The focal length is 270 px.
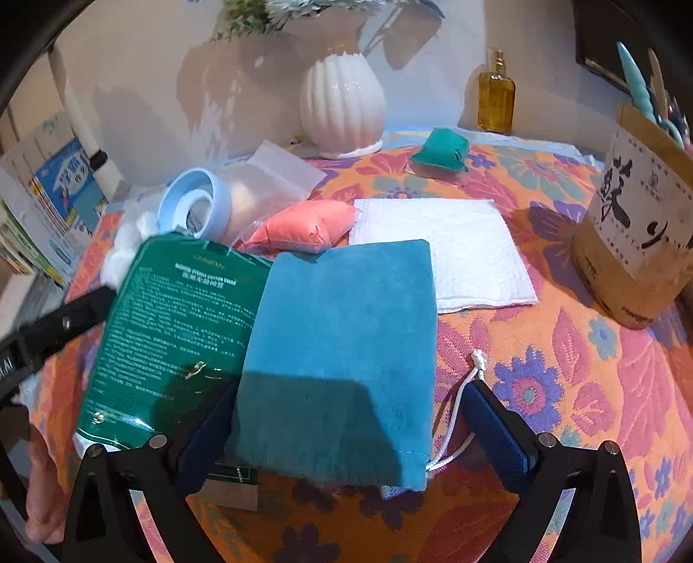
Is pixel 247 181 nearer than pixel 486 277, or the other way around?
pixel 486 277

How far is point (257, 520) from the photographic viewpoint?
86 mm

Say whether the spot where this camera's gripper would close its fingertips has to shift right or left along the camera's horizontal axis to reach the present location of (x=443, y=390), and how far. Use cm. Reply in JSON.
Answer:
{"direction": "right", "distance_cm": 4.1}

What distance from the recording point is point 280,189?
190mm

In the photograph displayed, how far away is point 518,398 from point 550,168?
0.258 meters

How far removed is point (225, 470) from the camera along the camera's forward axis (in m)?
0.098

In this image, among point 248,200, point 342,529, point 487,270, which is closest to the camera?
point 342,529

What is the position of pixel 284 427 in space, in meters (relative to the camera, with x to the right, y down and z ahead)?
(-0.026, 0.047, 0.096)

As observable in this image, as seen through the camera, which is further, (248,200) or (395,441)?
(248,200)

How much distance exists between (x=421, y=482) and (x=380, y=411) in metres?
0.032

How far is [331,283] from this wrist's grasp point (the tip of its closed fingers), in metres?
0.051

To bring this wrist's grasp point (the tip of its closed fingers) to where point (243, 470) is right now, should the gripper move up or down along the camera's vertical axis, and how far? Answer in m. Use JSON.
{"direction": "down", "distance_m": 0.038}

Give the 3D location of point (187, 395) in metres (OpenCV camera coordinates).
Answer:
(-0.070, 0.038, 0.096)

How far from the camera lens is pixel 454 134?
189mm

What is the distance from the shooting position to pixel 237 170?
199mm

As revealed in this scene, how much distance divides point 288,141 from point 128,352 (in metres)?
0.365

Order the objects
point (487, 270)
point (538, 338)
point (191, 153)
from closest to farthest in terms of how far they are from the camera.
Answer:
point (538, 338) → point (487, 270) → point (191, 153)

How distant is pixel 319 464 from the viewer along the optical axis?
87mm

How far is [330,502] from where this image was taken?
0.295 feet

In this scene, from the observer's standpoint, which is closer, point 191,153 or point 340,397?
point 340,397

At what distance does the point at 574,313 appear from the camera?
116mm

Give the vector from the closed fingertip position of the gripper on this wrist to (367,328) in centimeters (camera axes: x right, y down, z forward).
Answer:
(0.7, -2.7, -0.9)

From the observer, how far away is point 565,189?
0.181 metres

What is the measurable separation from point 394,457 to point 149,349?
0.113 m

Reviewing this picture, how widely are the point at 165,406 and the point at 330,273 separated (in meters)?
0.106

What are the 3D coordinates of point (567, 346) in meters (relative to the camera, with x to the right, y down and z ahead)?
(0.117, 0.021, 0.108)

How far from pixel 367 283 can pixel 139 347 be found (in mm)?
117
